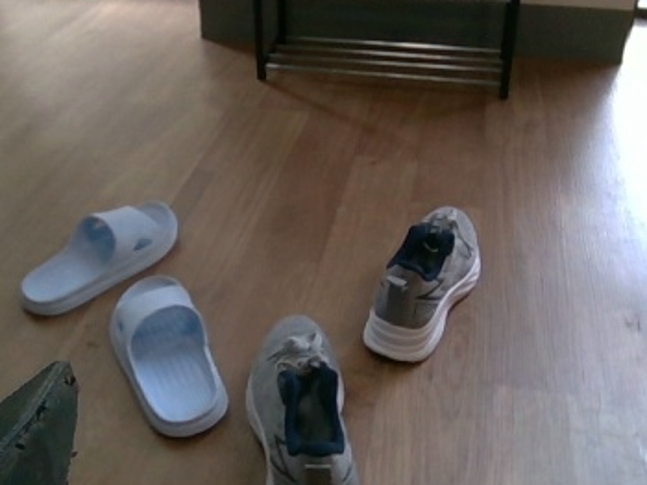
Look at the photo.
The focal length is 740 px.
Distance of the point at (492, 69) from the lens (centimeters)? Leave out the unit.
156.2
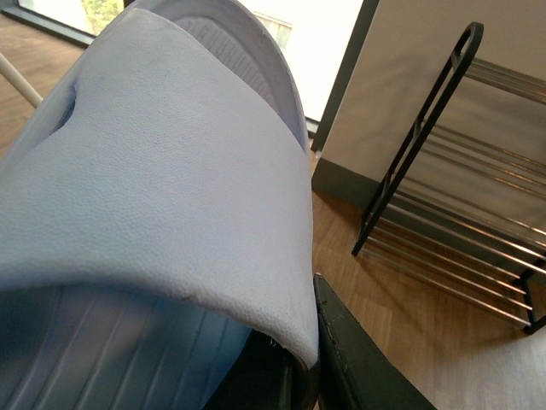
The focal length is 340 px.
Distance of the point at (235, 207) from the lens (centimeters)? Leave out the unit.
6.8
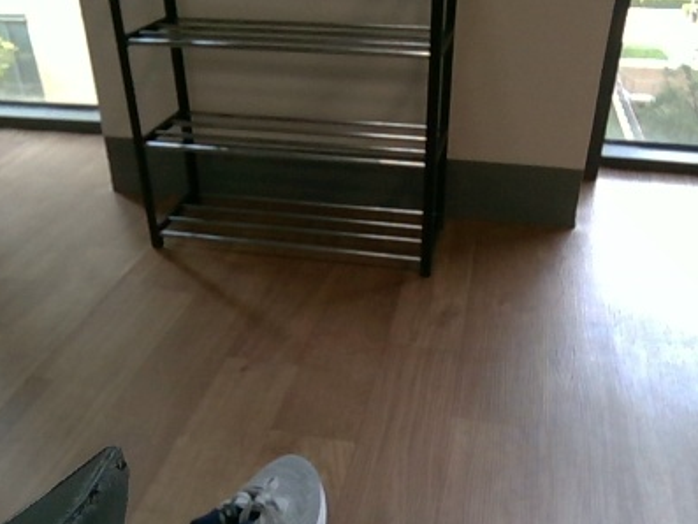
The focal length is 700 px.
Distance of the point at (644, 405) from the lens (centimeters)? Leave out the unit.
86.7
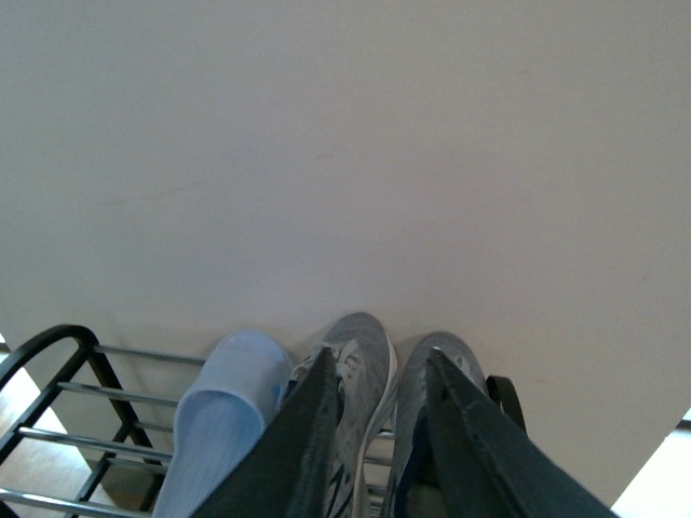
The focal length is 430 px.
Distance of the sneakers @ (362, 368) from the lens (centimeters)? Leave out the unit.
38.3
